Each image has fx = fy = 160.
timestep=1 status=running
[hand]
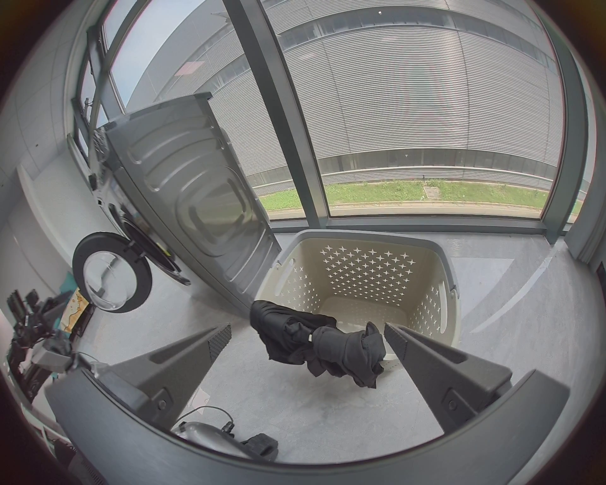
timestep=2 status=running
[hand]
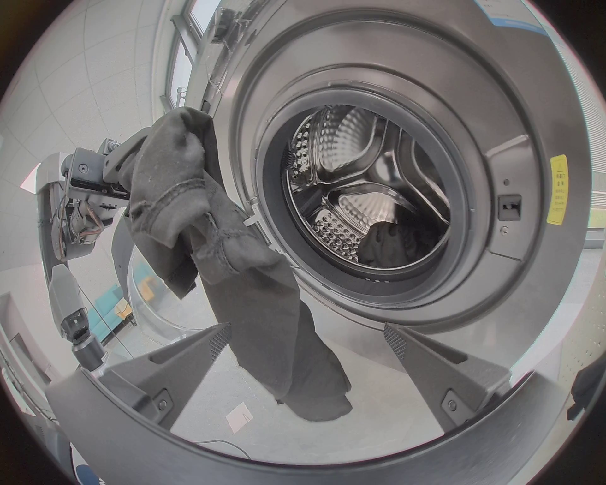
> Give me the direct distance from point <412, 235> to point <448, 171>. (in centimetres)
27.2 centimeters
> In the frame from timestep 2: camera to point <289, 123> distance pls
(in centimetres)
17.6 centimeters
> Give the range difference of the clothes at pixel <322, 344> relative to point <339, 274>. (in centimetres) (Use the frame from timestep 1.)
-26.5 centimeters
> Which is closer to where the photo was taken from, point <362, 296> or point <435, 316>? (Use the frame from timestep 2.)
Point <435, 316>
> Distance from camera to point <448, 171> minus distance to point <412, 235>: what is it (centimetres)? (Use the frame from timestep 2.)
-23.5 centimeters
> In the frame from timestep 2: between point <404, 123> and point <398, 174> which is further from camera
Point <398, 174>
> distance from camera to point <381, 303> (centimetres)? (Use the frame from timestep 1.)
54.2 centimeters
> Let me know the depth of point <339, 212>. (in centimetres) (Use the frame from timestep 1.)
93.2 centimeters
